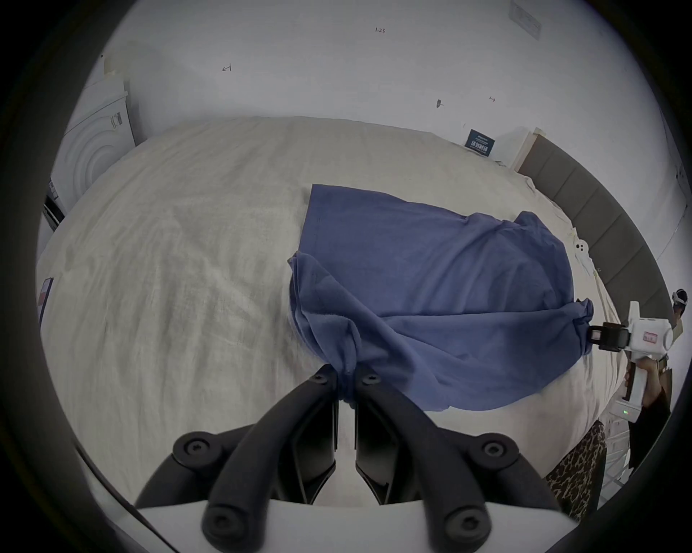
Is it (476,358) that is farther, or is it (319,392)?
(476,358)

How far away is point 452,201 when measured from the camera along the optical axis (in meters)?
0.373

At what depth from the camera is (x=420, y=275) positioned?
0.239 meters

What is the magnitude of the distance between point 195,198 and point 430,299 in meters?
0.385

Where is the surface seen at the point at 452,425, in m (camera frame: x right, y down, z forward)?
(0.106, 0.149, 0.150)

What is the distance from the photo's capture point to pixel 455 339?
19.3 cm

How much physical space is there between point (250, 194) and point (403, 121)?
2.848ft

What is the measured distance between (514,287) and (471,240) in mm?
104

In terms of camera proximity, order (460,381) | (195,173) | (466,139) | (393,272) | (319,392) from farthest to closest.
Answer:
(466,139) > (195,173) > (393,272) > (460,381) > (319,392)

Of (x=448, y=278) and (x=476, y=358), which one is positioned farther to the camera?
(x=448, y=278)

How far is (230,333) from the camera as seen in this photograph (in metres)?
0.169

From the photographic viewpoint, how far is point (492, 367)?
181mm

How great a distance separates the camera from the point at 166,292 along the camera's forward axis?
174 millimetres

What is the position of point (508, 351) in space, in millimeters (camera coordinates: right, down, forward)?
(203, 94, 193)

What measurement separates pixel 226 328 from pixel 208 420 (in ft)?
0.295

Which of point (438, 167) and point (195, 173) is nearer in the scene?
point (195, 173)

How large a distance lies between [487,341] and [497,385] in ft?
0.179

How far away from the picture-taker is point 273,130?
491mm

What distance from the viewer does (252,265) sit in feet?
0.702

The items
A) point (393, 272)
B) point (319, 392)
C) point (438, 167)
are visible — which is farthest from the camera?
point (438, 167)

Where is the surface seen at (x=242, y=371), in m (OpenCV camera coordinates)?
(-0.092, 0.084, 0.153)

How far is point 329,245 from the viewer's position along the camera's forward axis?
0.803 feet

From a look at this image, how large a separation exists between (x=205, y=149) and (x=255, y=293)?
49.1 centimetres
